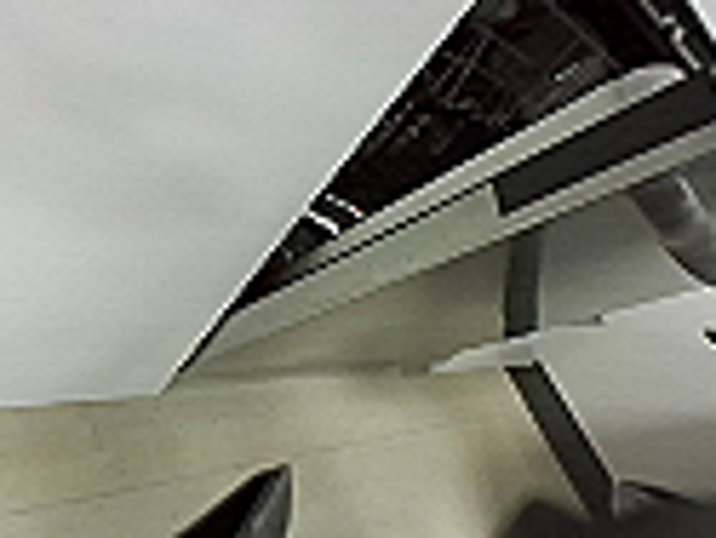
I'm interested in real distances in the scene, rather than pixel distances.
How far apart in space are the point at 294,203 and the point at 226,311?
245 millimetres

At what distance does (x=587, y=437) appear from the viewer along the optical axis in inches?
57.83

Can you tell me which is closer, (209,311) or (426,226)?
(426,226)

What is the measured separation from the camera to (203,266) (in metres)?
0.574

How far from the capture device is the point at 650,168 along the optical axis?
317 millimetres

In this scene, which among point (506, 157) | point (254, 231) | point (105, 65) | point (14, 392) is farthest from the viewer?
point (14, 392)

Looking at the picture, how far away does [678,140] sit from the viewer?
0.303m

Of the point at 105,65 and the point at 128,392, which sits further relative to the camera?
the point at 128,392

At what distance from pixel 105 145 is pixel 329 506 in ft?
2.835

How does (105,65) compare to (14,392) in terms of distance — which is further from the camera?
(14,392)

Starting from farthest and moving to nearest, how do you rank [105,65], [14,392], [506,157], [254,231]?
[14,392]
[254,231]
[506,157]
[105,65]

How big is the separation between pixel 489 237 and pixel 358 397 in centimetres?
90.7

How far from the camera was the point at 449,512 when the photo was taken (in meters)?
1.200

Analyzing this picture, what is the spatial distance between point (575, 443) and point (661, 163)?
1.385 meters

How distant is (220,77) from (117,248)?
0.224 meters

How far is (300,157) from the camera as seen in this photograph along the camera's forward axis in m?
0.467

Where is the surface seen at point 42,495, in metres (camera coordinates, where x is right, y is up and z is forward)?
(-0.441, -0.317, 0.735)

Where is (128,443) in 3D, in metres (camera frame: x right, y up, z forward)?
(-0.364, -0.278, 0.832)

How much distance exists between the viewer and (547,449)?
4.971ft

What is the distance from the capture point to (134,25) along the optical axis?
0.290 meters

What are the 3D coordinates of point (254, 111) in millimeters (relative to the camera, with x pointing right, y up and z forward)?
(-80, 123, 408)

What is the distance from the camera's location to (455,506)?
4.015 ft

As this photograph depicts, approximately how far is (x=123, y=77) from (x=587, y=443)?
60.03 inches
